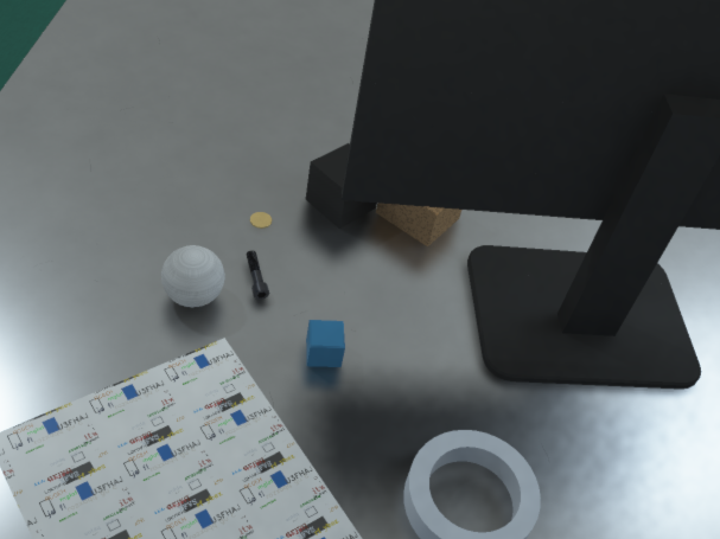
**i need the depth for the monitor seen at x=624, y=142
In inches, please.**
I'd estimate 27.6 in.

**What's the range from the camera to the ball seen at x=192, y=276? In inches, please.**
Looks like 30.5 in.

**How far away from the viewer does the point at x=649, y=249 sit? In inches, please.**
29.8 in or so.

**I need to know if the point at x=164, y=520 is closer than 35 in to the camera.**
Yes.

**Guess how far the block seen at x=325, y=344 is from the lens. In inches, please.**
The block seen at x=325, y=344 sits about 30.2 in away.

